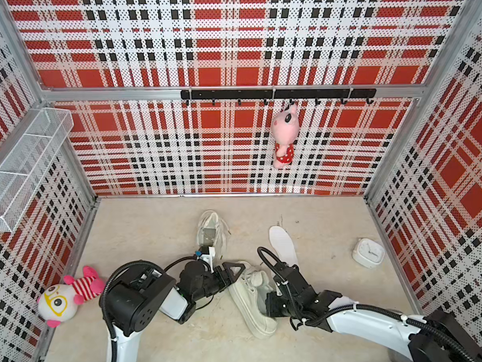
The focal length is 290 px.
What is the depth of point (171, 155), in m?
1.136
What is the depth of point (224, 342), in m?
0.861
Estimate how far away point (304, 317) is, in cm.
63.9
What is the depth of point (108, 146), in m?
1.090
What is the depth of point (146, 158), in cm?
114.7
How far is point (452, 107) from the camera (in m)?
0.840
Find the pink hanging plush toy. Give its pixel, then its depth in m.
(285, 124), 0.917 m
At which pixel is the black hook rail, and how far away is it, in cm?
(239, 94), 89.6 cm
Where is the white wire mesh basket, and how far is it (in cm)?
(15, 180), 75.3 cm
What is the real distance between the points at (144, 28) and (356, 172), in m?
0.909
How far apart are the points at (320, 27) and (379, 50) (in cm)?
18.9
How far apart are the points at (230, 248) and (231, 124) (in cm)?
44.2
